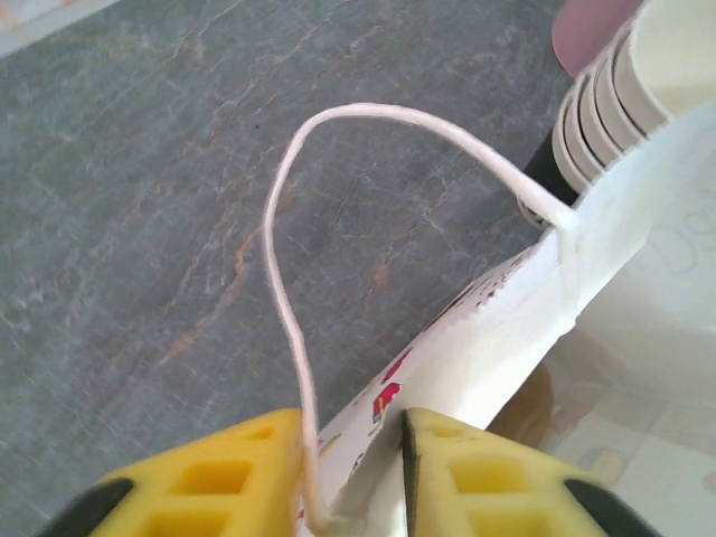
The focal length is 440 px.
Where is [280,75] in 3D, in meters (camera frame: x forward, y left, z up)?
(0.387, 0.064, 0.171)

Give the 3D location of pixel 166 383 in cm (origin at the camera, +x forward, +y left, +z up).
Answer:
(33.8, 14.4, -8.8)

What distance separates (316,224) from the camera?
1.186 feet

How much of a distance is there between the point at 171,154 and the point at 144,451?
0.783 ft

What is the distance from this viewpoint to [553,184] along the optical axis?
288 mm

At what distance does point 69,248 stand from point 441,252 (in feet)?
0.996

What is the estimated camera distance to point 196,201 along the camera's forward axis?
1.197 feet

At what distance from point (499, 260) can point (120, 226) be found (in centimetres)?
31.2

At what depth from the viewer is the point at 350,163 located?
0.371m

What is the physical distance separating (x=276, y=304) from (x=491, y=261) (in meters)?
0.176

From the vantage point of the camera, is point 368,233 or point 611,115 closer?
point 611,115

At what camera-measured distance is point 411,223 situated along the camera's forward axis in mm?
362

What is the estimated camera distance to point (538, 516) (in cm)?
5.7

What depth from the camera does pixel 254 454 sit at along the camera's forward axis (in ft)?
0.233

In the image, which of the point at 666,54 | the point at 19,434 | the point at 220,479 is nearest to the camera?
the point at 220,479

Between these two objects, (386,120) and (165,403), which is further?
(386,120)

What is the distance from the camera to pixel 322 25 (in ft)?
1.301

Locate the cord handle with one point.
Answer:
(272, 258)
